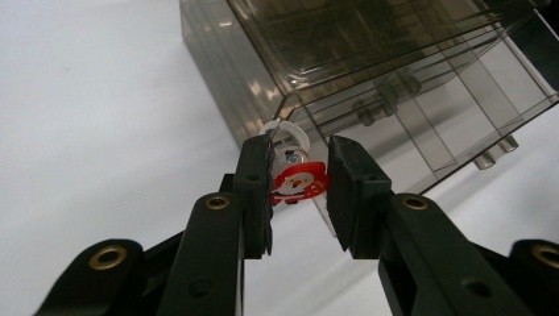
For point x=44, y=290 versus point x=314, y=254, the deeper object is point x=314, y=254.
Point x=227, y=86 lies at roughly 191 mm from the camera.
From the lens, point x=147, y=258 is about 66 mm away.
